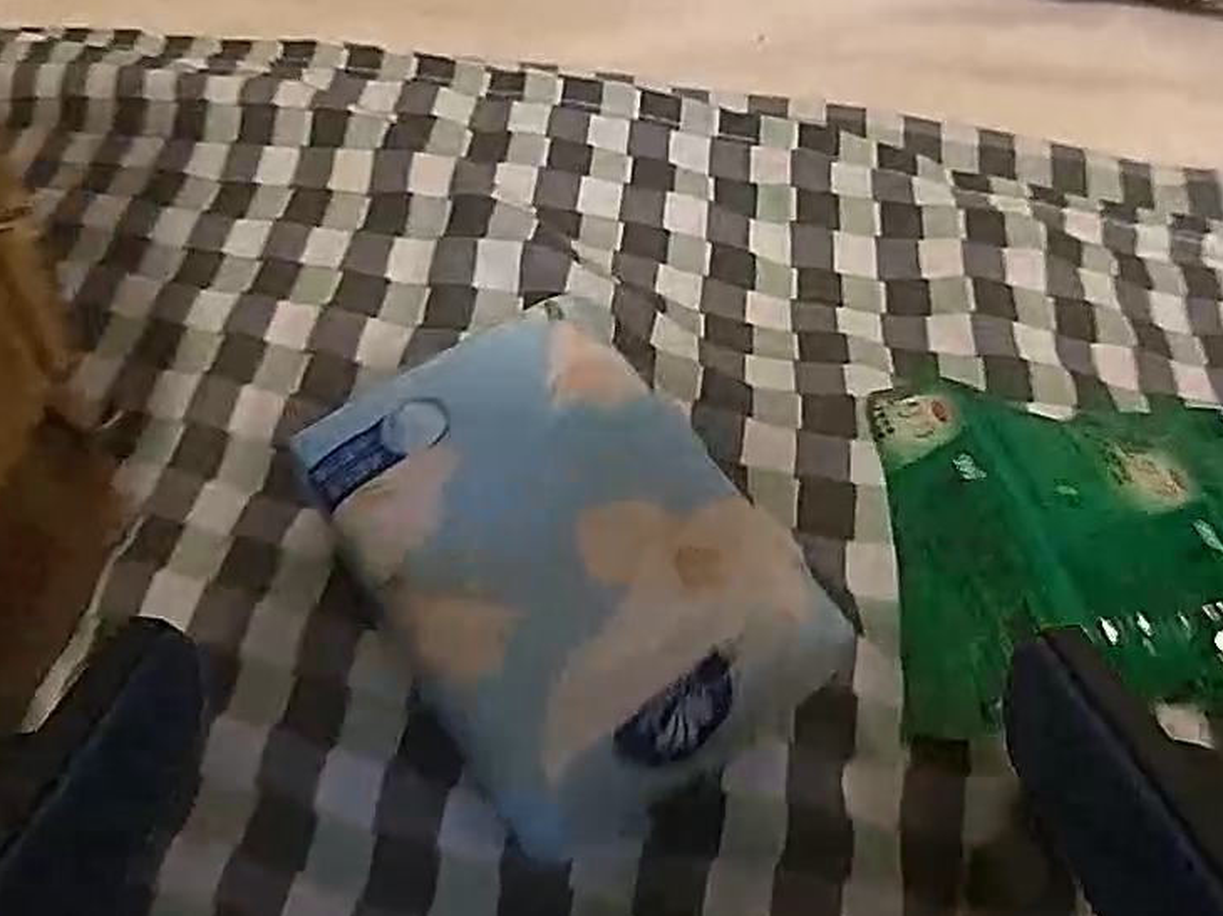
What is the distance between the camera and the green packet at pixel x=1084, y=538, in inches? Estimated at 5.8 in.
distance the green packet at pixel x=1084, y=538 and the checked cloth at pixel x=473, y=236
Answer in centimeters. About 12.7 cm, straight-line.
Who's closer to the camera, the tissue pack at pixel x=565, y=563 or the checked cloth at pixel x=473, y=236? That would be the tissue pack.
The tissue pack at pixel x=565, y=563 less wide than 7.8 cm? Yes.
